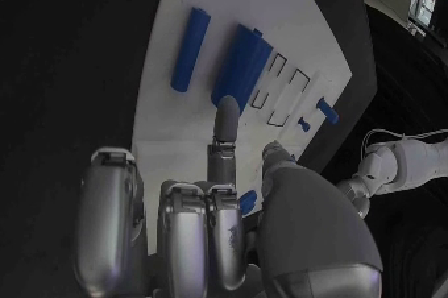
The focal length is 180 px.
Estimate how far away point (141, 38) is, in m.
0.101
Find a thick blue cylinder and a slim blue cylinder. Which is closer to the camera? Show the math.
Thick blue cylinder: at (247, 59), depth ≈ 13.1 cm
Slim blue cylinder: at (198, 20), depth ≈ 10.3 cm
Depths: 10.3 < 13.1
Closer to the camera: slim blue cylinder
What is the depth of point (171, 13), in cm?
10.0
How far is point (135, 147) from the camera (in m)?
0.143
